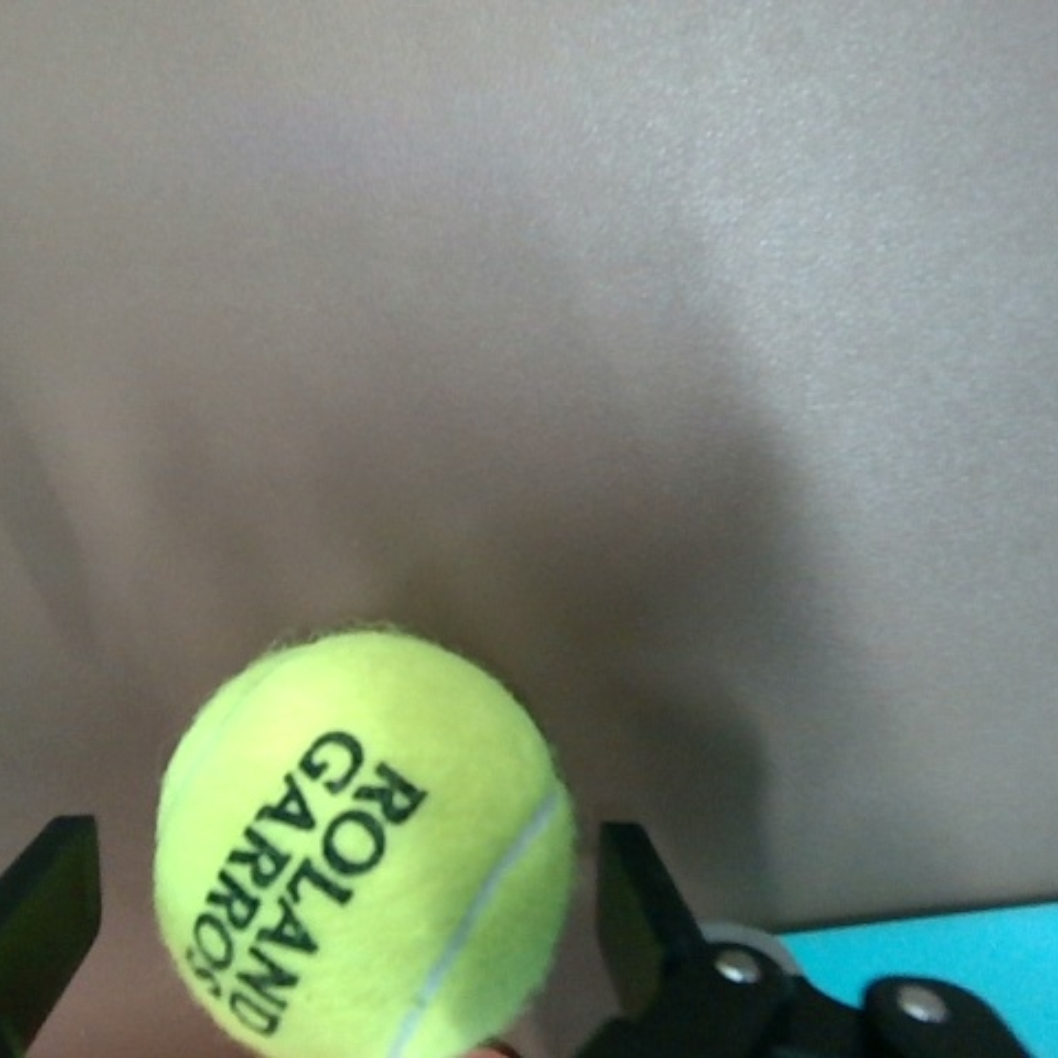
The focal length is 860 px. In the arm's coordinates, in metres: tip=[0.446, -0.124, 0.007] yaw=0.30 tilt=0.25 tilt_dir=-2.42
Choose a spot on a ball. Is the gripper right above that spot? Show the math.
Ball: pixel (366, 858)
Spot straight below the gripper: (357, 842)
Error right in the picture ≈ 0.012 m
Error up in the picture ≈ 0.022 m
Picture right, in the arm's axes = (cos(yaw), sin(yaw)) = (cos(0.30), sin(0.30)) = (0.955, 0.296)
Picture up, in the arm's axes = (-sin(yaw), cos(yaw)) = (-0.296, 0.955)
Move = error right * picture right + error up * picture up = 0.012 * (0.955, 0.296) + 0.022 * (-0.296, 0.955) = (0.005, 0.025) m
Target = tip + move = (0.446, -0.124) + (0.005, 0.025) = (0.451, -0.099) m
Distance to move = sqrt(0.005^2 + 0.025^2) = 0.025 m
Lined up (within 0.02 m)? 0.025 >= 0.02, so no
